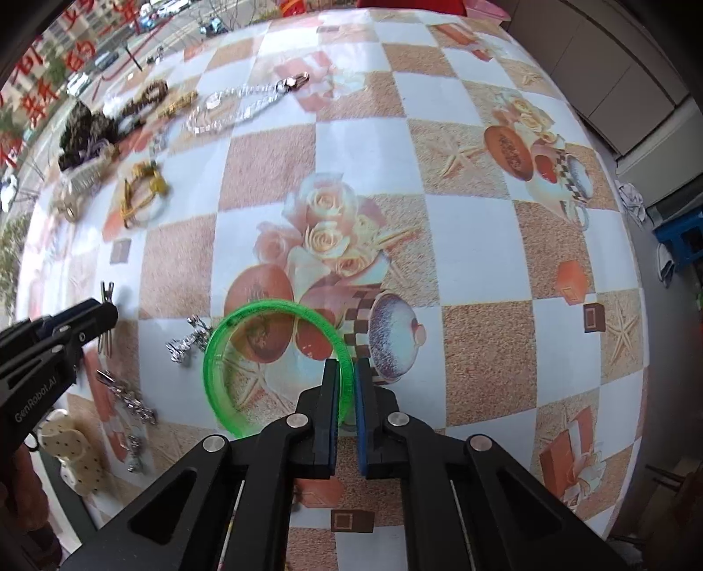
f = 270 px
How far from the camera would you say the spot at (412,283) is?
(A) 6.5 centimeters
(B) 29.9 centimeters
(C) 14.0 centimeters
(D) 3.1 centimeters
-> (C)
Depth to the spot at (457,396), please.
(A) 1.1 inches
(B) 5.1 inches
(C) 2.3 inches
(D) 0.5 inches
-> (B)
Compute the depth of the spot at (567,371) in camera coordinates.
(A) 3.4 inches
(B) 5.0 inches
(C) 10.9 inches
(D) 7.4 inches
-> (B)
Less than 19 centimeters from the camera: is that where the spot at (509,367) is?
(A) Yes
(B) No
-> (A)
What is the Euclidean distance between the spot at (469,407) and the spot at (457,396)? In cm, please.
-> 1.1 centimeters
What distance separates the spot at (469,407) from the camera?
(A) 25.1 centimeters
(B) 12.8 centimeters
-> (B)
